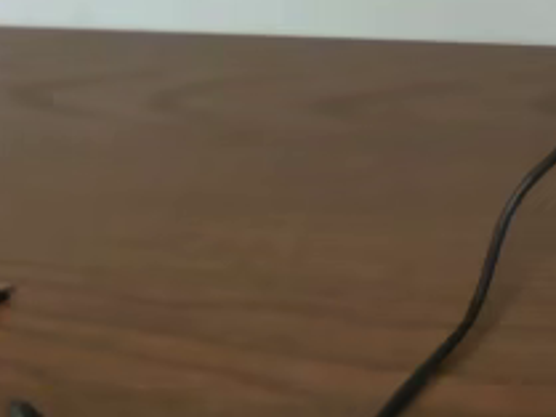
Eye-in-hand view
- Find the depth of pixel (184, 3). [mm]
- About 648mm
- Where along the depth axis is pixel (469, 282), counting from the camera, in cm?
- About 38.3cm
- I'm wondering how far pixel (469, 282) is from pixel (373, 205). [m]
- About 0.080m
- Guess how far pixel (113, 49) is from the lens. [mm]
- About 649mm
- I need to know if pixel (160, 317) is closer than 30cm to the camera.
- No
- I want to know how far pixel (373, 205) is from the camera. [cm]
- About 44.5cm
